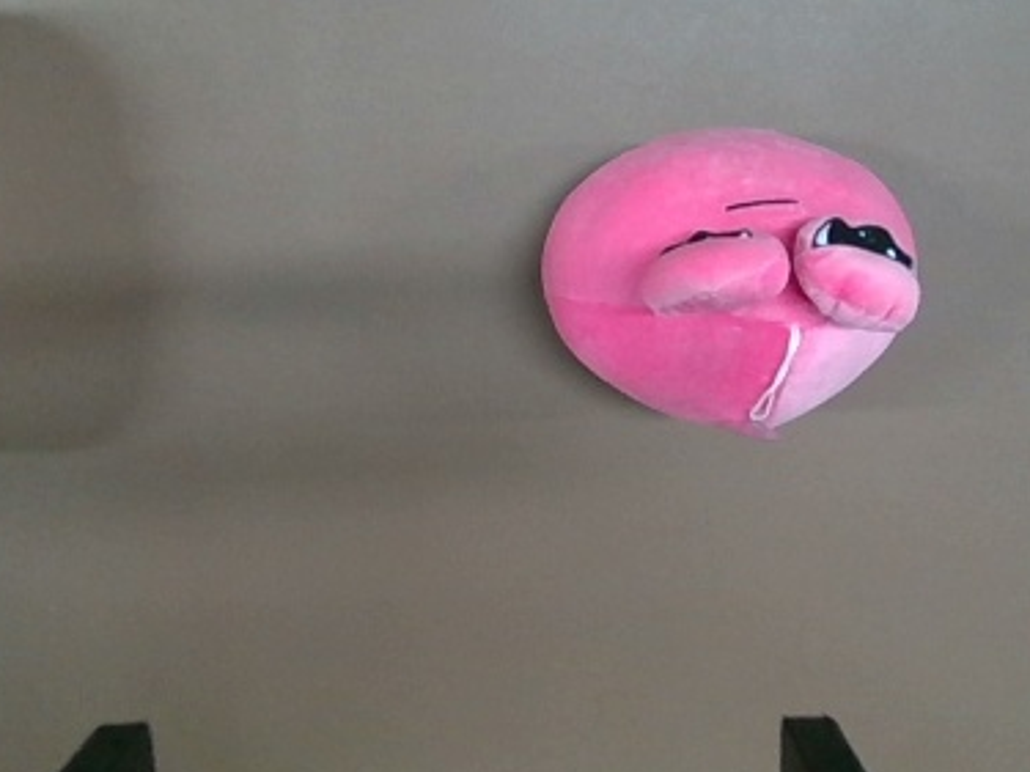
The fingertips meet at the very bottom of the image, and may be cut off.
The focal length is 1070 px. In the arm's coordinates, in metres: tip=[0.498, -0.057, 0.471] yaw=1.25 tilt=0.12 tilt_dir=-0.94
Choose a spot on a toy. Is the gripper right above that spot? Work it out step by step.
Toy: at (731, 267)
Where the gripper would land: (564, 305)
Error right in the image ≈ 0.072 m
Error up in the image ≈ 0.033 m
Image right, in the arm's axes = (cos(yaw), sin(yaw)) = (cos(1.25), sin(1.25)) = (0.315, 0.949)
Image up, in the arm's axes = (-sin(yaw), cos(yaw)) = (-0.949, 0.315)
Move = error right · image right + error up · image up = 0.072 · (0.315, 0.949) + 0.033 · (-0.949, 0.315) = (-0.009, 0.079) m
Goal = tip + move = (0.498, -0.057) + (-0.009, 0.079) = (0.489, 0.022) m
Distance to move = √((-0.009)² + 0.079²) = 0.080 m
Lined up (within 0.02 m)? 0.080 ≥ 0.02, so no
